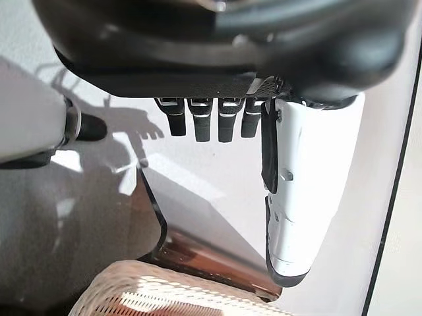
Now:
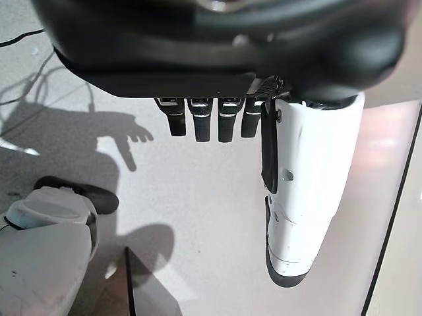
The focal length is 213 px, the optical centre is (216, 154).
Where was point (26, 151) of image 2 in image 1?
out of view
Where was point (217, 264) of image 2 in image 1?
[236, 161]
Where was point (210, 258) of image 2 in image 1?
[227, 157]
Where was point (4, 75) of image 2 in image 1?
out of view
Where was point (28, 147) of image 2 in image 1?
out of view
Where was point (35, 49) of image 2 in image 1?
out of view
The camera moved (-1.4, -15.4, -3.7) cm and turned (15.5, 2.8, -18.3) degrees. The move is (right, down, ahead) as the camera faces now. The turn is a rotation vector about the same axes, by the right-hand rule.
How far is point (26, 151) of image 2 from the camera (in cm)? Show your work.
Match in image 1: out of view, so can't triangulate
Estimated depth ≈ 46.1 cm
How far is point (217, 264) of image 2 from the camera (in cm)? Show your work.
Match in image 1: (236, 161)
Lens distortion: small
Corrected for the turn = (236, 161) rotated by (-15.5, -2.8, 18.3) degrees = (214, 224)
Parallax in y = 224 − 264 = -40 px
Pixels from centre = 224 − 154 = 70 px
Depth = (focal length × move down − pixels from centre × move ahead) ÷ parallax = (213 × (-15.4) − 70 × (-3.7)) ÷ (-40) = (-3280.2 − (-259)) ÷ (-40) = -3021.2 ÷ (-40) = 75.5 cm
